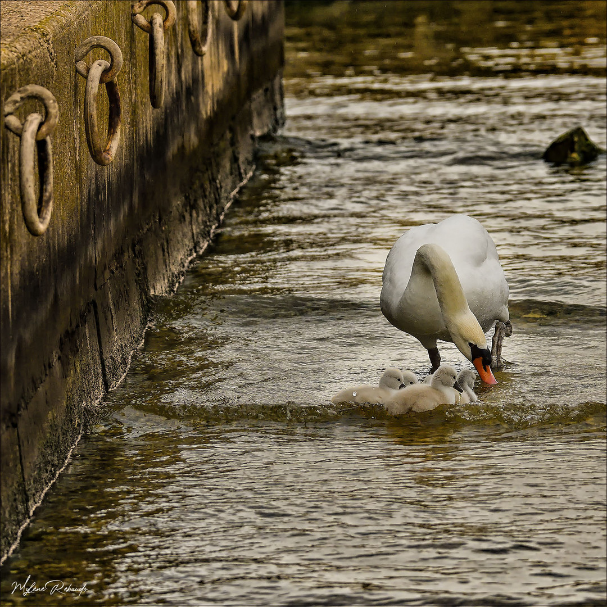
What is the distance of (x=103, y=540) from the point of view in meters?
8.71

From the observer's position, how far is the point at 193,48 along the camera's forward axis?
17.2 metres

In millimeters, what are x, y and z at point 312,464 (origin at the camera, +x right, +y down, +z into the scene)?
(39, 720, 10023)

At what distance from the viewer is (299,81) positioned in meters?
32.8

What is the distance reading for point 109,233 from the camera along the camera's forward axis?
40.8ft

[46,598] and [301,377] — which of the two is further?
[301,377]

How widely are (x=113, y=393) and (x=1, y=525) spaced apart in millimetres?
3634

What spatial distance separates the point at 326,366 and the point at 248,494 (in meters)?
3.21

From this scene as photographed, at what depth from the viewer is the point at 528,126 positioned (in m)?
25.8

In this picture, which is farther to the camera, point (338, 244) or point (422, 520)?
point (338, 244)

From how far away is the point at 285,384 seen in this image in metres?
12.0

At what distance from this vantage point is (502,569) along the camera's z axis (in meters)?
8.00

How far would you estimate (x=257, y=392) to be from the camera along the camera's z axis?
1175cm

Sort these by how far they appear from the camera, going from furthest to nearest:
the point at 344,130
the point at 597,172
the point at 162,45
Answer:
the point at 344,130 → the point at 597,172 → the point at 162,45

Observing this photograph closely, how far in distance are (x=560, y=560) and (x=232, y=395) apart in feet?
12.6

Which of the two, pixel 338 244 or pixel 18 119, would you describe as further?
pixel 338 244

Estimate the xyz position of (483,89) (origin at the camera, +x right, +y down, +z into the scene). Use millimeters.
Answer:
(2394, -2851, 29875)

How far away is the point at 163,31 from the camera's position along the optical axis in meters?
14.1

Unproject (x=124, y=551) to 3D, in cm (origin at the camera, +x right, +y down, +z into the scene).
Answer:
(-68, 94, 852)

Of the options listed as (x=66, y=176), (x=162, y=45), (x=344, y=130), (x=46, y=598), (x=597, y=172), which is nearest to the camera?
(x=46, y=598)

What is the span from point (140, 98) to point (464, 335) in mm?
4001

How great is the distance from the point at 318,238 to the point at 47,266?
8.70 metres

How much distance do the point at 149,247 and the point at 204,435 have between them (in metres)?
4.02
